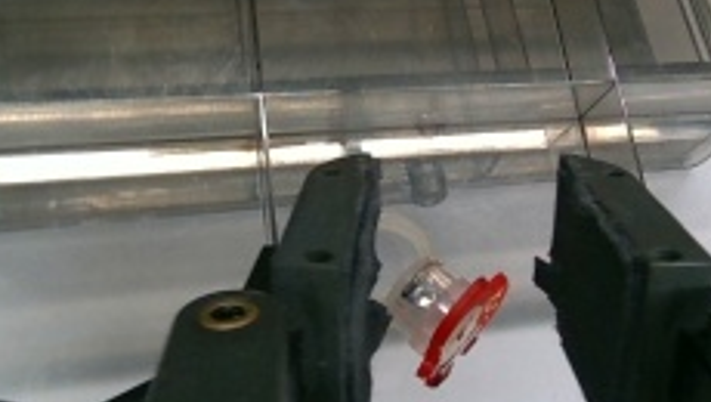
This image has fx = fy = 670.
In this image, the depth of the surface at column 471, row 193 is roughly 21.5 cm.
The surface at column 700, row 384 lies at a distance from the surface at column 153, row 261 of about 15.6 cm.
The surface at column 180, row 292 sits 19.4 cm from the camera.
